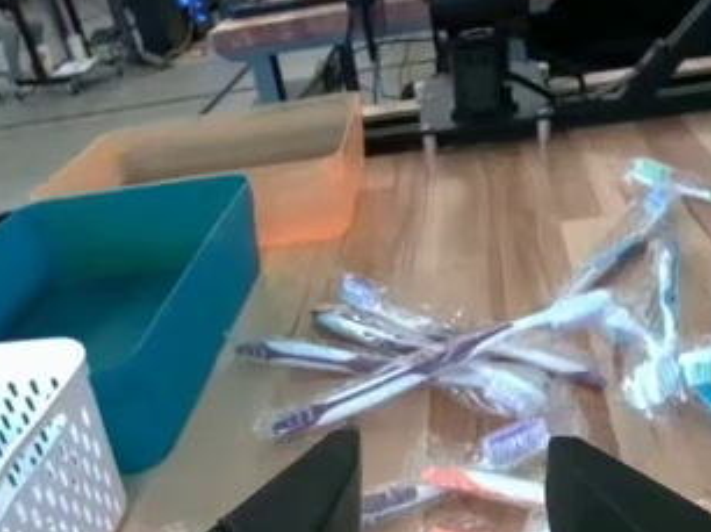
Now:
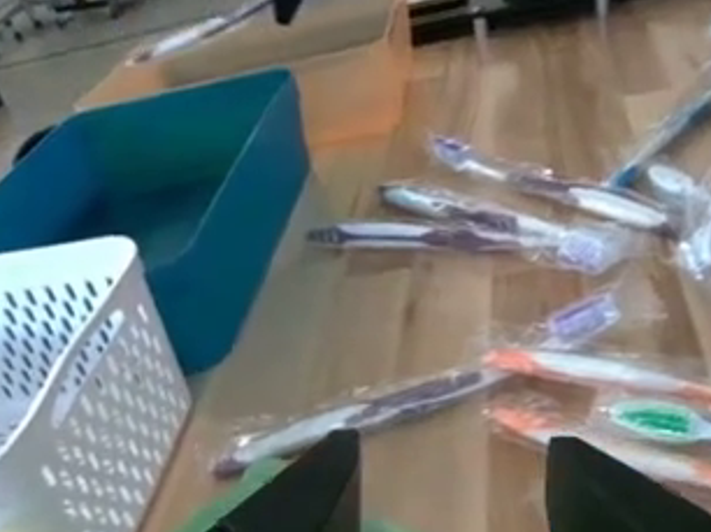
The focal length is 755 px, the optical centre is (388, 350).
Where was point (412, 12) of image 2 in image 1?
[366, 125]
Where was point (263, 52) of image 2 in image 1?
[222, 151]
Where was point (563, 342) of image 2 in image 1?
[498, 463]
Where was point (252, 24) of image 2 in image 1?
[212, 118]
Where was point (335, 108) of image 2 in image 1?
[288, 213]
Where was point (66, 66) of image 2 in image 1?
[21, 138]
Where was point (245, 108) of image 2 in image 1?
[202, 208]
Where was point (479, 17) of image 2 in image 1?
[429, 135]
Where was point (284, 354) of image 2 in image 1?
[224, 458]
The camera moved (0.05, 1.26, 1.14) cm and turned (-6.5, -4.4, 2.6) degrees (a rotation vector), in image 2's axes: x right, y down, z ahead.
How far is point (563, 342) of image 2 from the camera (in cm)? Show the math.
In image 1: (498, 463)
Lens distortion: small
With the camera's turn undone = (498, 463) rotated by (6.5, 4.4, -2.6) degrees = (560, 371)
Parallax in y = 371 - 342 = 29 px
Pixels from centre = 371 - 350 = 21 px
Depth = (focal length × move down - pixels from centre × move ahead) / parallax = (755 × 1.26 - 21 × 1.14) / 29 = (951.3 - 23.94) / 29 = 927.36 / 29 = 32.0 cm
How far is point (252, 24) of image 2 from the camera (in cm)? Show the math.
In image 1: (212, 118)
Lens distortion: small
With the camera's turn undone = (212, 118) rotated by (6.5, 4.4, -2.6) degrees = (254, 32)
Parallax in y = 32 - 24 = 8 px, too small to triangulate
Estimated depth ≈ 69.6 cm
